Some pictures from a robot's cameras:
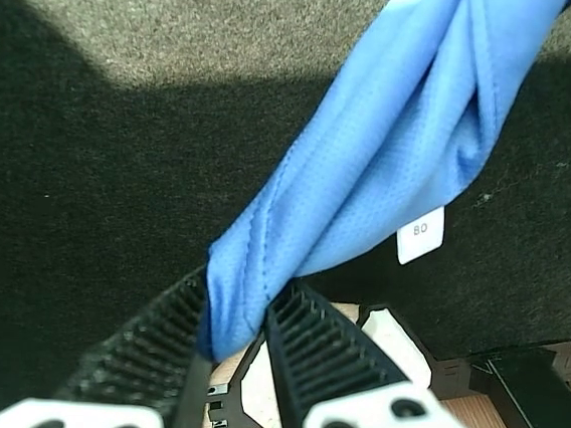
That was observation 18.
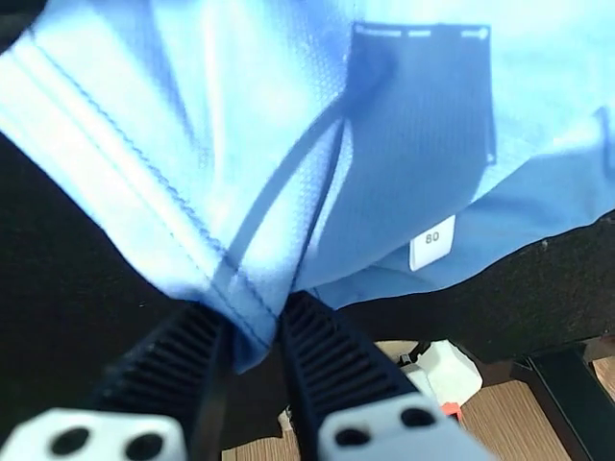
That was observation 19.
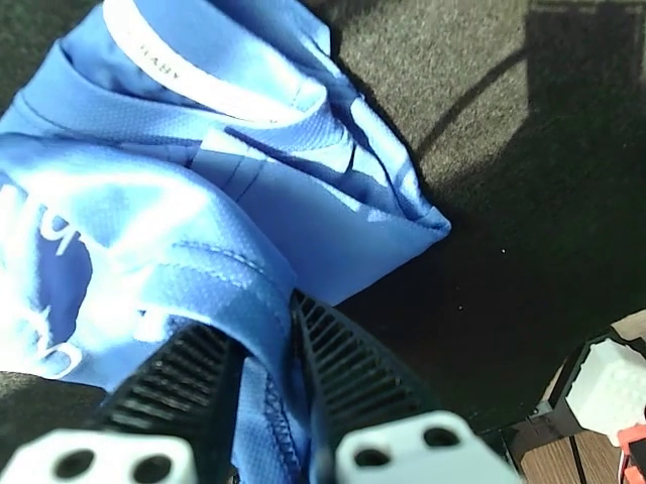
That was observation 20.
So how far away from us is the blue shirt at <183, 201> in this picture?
12 cm
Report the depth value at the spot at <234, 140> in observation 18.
20 cm
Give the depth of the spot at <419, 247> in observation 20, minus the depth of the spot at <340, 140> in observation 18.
5 cm
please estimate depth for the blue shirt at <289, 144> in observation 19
12 cm
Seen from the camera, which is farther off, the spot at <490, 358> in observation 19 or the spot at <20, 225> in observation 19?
the spot at <490, 358> in observation 19
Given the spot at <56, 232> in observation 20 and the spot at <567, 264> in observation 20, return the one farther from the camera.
the spot at <567, 264> in observation 20
